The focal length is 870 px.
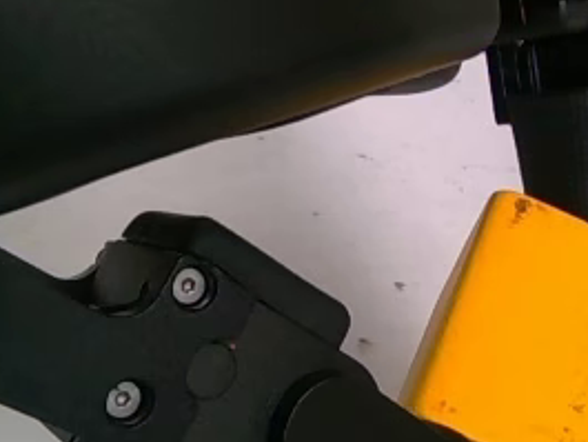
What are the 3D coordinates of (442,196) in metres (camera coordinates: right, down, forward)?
(0.048, -0.008, 0.278)

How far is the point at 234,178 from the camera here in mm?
267

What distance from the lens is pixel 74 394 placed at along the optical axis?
8.2cm

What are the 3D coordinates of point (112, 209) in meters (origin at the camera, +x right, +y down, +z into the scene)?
(-0.050, -0.003, 0.252)

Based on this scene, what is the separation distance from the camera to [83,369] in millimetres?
82

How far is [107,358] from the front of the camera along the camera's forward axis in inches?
3.27

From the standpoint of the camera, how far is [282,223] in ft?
0.852

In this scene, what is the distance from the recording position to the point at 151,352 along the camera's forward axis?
0.280ft

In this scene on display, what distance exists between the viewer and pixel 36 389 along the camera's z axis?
0.080m

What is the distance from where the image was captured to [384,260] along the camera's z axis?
0.257 m

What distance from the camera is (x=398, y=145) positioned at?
28.9cm
